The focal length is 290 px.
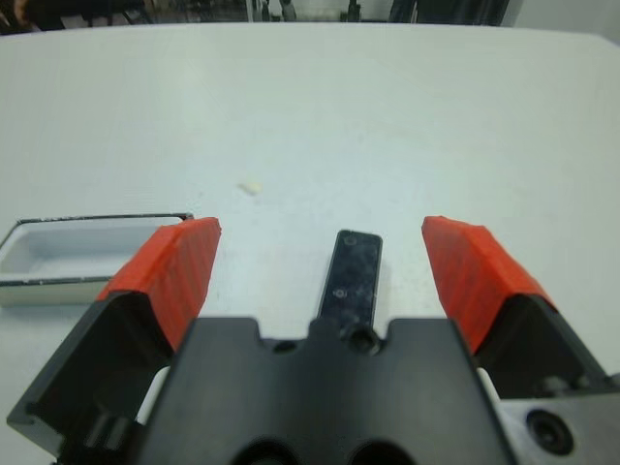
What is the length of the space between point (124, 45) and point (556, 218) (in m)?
0.618

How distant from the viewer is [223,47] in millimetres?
438

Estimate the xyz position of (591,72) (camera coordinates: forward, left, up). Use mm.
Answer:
(403, -395, 259)

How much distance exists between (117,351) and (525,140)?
34.8 cm

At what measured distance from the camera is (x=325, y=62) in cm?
40.2

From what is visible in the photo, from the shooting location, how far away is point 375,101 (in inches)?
12.89

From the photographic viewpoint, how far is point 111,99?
0.326m

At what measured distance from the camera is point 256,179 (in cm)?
23.4

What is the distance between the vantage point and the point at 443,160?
254mm

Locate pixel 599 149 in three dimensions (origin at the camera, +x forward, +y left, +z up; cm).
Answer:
(27.2, -27.0, 9.8)

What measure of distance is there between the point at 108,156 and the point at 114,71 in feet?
0.712

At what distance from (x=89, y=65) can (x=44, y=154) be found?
23.4 centimetres

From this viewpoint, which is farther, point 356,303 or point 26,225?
point 26,225

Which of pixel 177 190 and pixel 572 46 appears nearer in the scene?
pixel 177 190

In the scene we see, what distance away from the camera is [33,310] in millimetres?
153

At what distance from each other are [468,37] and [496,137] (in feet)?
1.111

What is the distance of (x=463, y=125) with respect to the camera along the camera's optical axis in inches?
11.56

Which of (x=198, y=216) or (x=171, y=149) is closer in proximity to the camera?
(x=198, y=216)

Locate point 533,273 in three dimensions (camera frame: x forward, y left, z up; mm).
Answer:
(178, -132, -14)

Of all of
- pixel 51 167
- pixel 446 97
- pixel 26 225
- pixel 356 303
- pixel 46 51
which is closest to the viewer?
pixel 356 303

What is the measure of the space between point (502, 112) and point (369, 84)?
0.154 metres

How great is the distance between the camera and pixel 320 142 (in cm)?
27.0

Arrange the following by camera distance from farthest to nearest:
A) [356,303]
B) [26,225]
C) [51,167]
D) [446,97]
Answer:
[446,97], [51,167], [26,225], [356,303]
